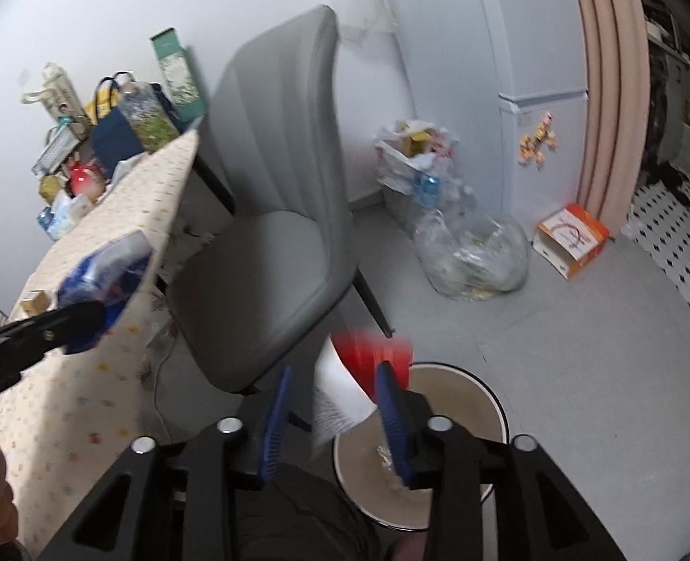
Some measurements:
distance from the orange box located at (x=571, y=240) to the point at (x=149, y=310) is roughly 45 inches
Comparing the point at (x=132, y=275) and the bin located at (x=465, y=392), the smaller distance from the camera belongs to the point at (x=132, y=275).
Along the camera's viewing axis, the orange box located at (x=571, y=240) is 32 inches out.
